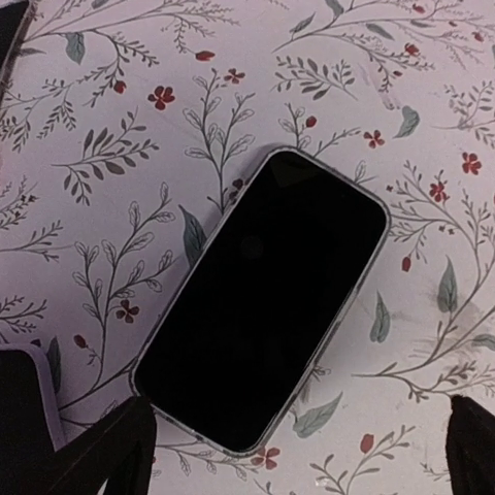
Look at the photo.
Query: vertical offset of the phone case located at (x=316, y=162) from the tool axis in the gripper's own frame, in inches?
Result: 1.9 inches up
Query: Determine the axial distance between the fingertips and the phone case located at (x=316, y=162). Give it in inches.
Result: Approx. 4.6 inches
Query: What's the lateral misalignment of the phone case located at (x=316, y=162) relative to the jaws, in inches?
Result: 0.3 inches right
